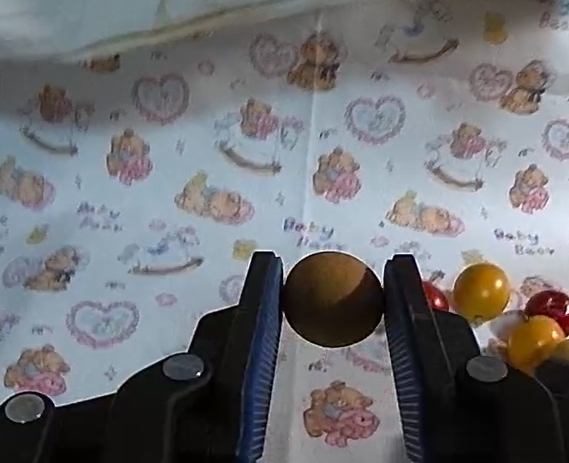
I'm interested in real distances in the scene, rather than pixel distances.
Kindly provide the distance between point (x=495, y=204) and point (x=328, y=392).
18.2 cm
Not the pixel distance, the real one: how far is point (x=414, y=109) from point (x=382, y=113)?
It comes to 2.0 cm.
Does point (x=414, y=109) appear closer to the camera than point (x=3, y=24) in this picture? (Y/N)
N
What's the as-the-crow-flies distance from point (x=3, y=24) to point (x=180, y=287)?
It's about 15.5 cm.
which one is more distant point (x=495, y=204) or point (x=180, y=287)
The farther one is point (x=495, y=204).
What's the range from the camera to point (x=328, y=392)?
Somewhere near 21.7 cm.
